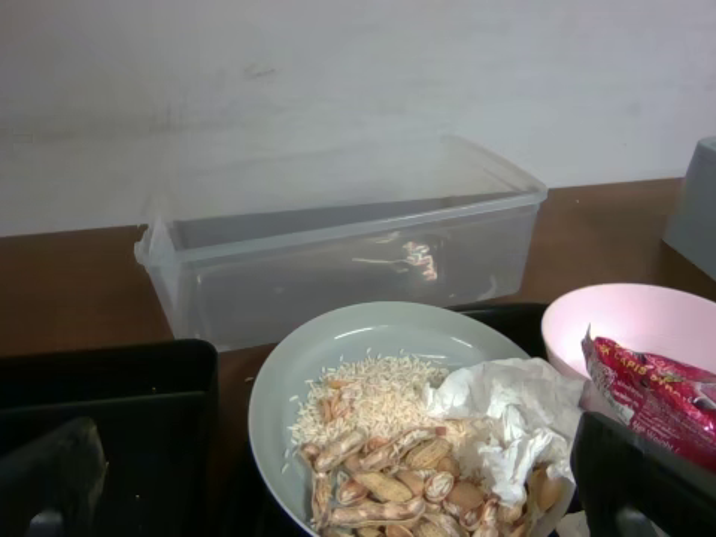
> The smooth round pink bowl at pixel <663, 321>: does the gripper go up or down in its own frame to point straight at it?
Down
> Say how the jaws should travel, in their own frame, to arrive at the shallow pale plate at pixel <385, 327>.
Right 0.03 m, down 0.12 m, forward 0.23 m
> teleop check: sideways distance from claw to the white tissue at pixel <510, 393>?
Right 0.10 m
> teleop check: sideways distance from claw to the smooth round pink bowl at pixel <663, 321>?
Right 0.21 m
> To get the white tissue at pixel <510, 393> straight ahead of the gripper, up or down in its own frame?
Down
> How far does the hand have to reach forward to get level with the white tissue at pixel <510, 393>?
0.14 m
